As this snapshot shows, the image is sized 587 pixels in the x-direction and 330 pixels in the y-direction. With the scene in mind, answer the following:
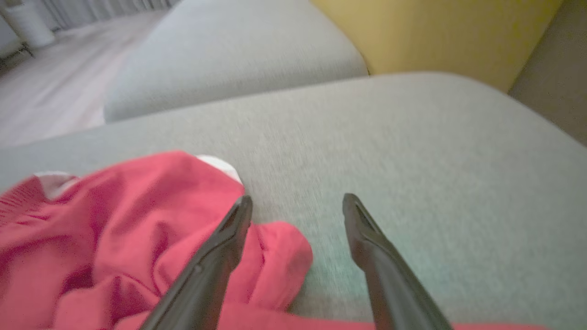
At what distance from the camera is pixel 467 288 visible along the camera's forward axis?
12.6 centimetres

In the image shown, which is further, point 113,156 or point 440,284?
point 113,156

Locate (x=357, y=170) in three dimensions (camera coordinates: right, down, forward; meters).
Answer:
(0.052, -0.011, 0.185)

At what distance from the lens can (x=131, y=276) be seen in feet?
0.392

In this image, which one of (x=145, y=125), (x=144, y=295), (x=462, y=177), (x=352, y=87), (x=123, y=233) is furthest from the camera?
(x=352, y=87)

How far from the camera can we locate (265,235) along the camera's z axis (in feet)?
0.443

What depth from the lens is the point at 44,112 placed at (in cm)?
115.3

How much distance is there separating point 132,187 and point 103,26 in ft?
11.234

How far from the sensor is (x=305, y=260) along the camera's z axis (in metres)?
0.129

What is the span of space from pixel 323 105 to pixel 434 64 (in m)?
0.301

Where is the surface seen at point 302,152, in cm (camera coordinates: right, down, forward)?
(0.8, -2.8, 20.3)

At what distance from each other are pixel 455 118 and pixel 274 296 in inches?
9.78

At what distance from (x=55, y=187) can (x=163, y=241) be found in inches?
4.15

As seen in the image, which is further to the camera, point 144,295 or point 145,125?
point 145,125

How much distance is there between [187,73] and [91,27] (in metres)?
3.260

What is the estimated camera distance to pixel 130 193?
14.4 centimetres

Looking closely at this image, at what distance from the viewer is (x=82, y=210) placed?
0.139 m

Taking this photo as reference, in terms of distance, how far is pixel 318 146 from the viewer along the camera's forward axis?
0.207m

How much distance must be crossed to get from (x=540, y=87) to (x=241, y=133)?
2.007 feet

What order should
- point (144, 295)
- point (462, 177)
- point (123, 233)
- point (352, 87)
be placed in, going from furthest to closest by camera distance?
point (352, 87) > point (462, 177) > point (123, 233) > point (144, 295)

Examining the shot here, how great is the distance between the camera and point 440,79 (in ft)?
1.004

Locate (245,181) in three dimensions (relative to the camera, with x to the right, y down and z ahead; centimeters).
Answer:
(-3.9, -0.2, 18.4)

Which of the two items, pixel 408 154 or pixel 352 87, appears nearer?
pixel 408 154
